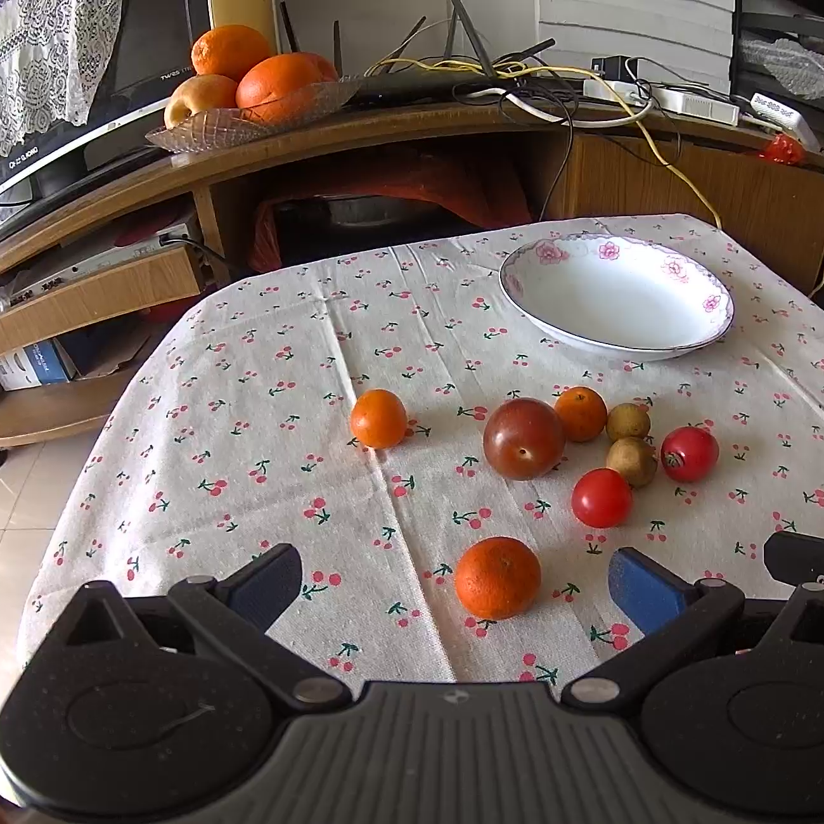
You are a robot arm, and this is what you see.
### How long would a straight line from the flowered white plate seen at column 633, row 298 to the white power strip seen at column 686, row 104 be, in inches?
15.7

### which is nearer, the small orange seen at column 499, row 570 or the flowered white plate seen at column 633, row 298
small orange

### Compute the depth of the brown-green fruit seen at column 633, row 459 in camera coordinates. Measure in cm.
22.7

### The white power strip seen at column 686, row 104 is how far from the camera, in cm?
46.7

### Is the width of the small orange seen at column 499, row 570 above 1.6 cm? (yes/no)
yes

